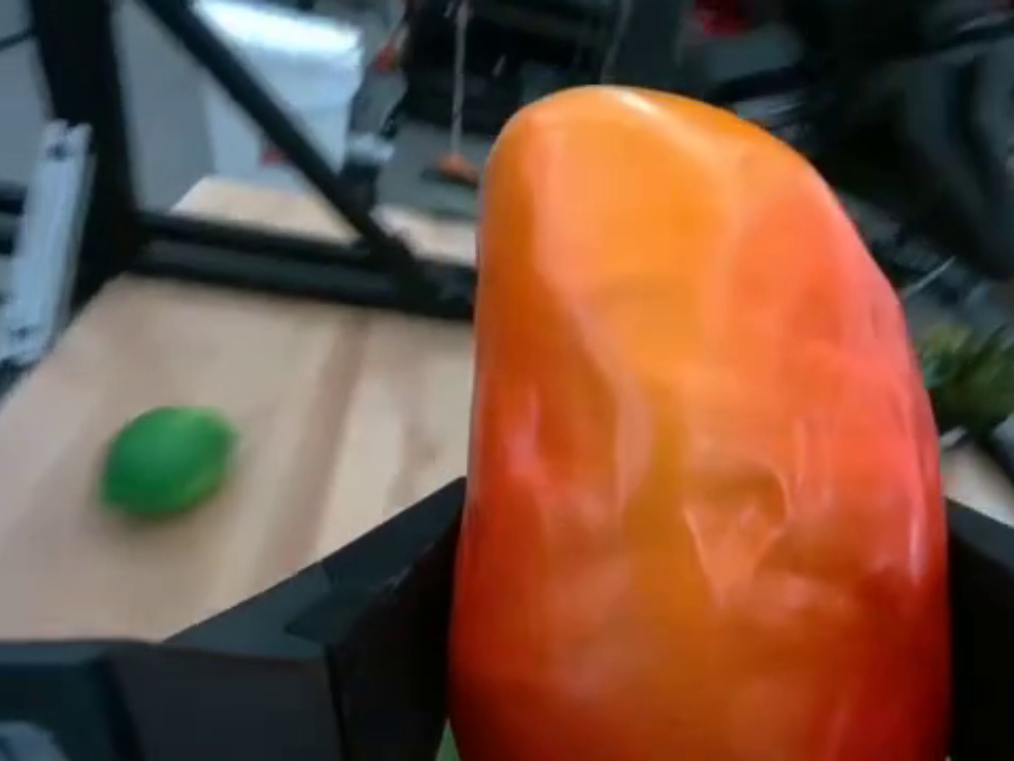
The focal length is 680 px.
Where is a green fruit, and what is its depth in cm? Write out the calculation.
Location: (167, 463)
Edge pixels: (169, 409), (169, 514)
Size in pixels = 514 - 409 = 105 px
Physical size ≈ 5.3 cm
Depth = focal length × physical size / size in pixels = 680 × 5.3 / 105 = 34.3 cm
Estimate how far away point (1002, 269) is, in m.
0.226
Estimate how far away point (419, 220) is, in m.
0.668
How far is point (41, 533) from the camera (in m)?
0.325
